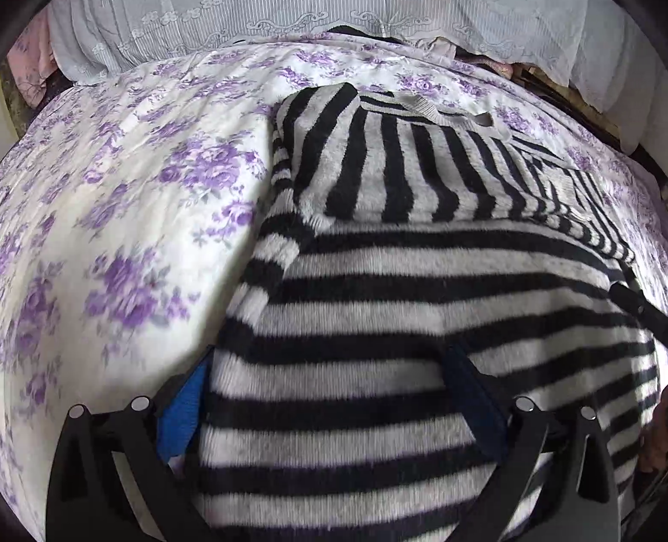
What distance separates the spot at pixel (256, 159) from the camera in inches? -> Approx. 6.3 inches.
What distance separates the spot at pixel (392, 146) from the camera in inches? -> Approx. 6.9 inches.
What distance separates the spot at pixel (399, 353) from the camera in inches? -> Approx. 4.2 inches.
What distance separates the spot at pixel (377, 225) from the camera in inches? -> Approx. 5.5 inches.
What distance separates the spot at pixel (557, 262) from the camera in inches? -> Approx. 5.3 inches.
What distance separates the spot at pixel (486, 79) from the camera in inches? -> Approx. 12.7 inches.
Determine whether the spot at pixel (294, 448) is located at a distance greater than 1.6 inches from the camera. -> Yep.
